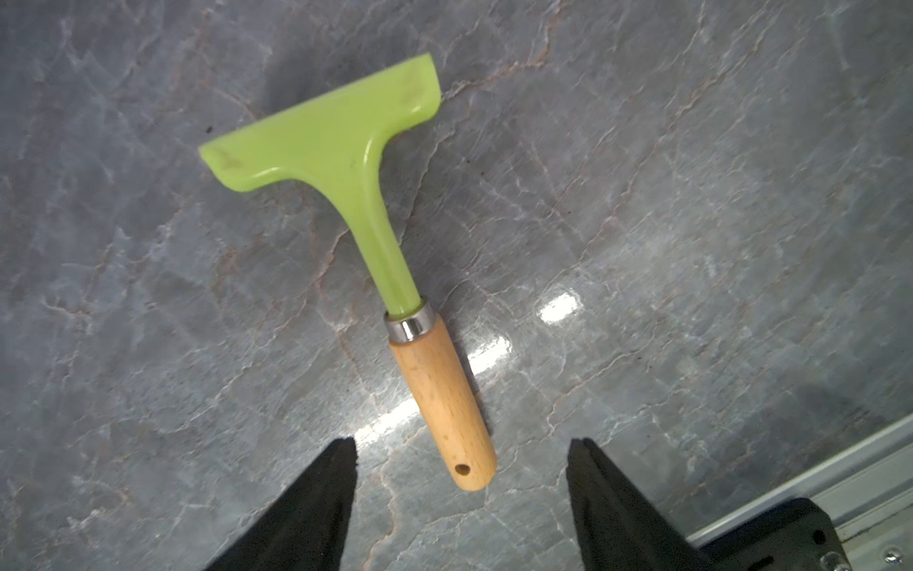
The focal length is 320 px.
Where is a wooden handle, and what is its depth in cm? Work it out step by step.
Pixel: (440, 396)
Endpoints: (420, 412), (470, 388)
Size in pixels = √((470 − 420)² + (412 − 388)²) = 55 px
True size ≈ 2.3 cm
Depth = focal length × true size ÷ size in pixels = 320 × 2.3 ÷ 55 = 13.4 cm
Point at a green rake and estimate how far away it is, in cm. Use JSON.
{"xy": [346, 149], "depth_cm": 10.1}
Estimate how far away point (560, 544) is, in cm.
18.3
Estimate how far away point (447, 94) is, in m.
0.130
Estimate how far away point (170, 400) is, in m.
0.154
